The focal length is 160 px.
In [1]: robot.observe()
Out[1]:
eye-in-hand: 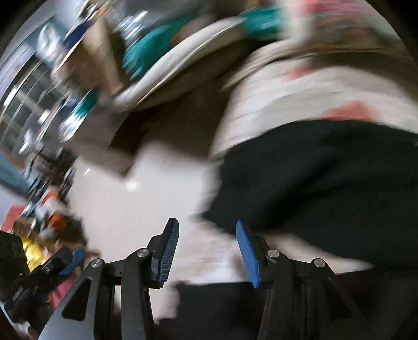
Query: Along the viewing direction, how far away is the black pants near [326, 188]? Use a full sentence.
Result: The z-distance from the camera to the black pants near [326, 188] is 12.3 centimetres.
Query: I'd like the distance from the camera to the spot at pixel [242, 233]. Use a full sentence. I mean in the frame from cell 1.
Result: The spot at pixel [242, 233] appears at a camera distance of 10.7 centimetres.
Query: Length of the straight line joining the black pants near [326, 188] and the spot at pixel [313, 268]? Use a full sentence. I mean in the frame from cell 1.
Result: The vector from the black pants near [326, 188] to the spot at pixel [313, 268] has a length of 9.2 centimetres.
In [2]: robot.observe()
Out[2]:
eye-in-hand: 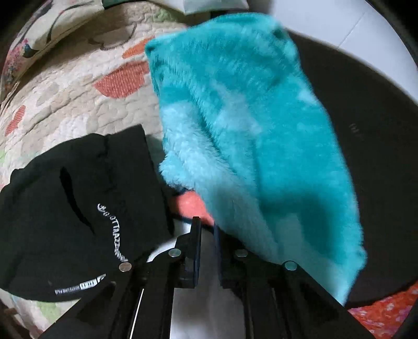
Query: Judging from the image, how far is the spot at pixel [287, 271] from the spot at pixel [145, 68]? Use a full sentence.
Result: The distance separating the spot at pixel [287, 271] and the spot at pixel [145, 68] is roughly 30.0 centimetres.
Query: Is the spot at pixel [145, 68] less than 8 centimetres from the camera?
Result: Nope
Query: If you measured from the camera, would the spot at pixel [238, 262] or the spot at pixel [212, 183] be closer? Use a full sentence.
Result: Looking at the spot at pixel [238, 262] and the spot at pixel [212, 183], what sits nearer the lens is the spot at pixel [238, 262].
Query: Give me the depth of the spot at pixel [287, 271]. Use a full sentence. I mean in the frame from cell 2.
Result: The camera is separated from the spot at pixel [287, 271] by 6.1 centimetres.
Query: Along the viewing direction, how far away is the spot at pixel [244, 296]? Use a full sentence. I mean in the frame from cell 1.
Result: Measured from the camera, the spot at pixel [244, 296] is 12.4 centimetres away.
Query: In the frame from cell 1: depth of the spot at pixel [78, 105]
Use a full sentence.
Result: The range from the camera to the spot at pixel [78, 105] is 64.3 centimetres.
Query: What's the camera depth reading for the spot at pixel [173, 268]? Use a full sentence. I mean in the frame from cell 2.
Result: Relative to the camera, the spot at pixel [173, 268] sits at a depth of 6.9 centimetres.
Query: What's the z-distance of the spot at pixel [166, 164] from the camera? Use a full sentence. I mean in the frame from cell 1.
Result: The camera sees the spot at pixel [166, 164] at a depth of 80.1 centimetres.
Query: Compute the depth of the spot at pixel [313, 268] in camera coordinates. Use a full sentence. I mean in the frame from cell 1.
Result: The estimated depth of the spot at pixel [313, 268] from the camera is 6.3 centimetres.
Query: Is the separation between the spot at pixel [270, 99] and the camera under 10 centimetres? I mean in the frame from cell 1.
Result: Nope
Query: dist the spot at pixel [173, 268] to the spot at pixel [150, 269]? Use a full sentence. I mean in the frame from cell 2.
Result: The real-world distance between the spot at pixel [173, 268] and the spot at pixel [150, 269] is approximately 1.1 centimetres.
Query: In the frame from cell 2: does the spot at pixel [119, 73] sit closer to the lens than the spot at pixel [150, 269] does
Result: Nope
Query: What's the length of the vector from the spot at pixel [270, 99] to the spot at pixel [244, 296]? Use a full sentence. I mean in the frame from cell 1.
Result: The 3D distance between the spot at pixel [270, 99] and the spot at pixel [244, 296] comes to 25.8 centimetres.
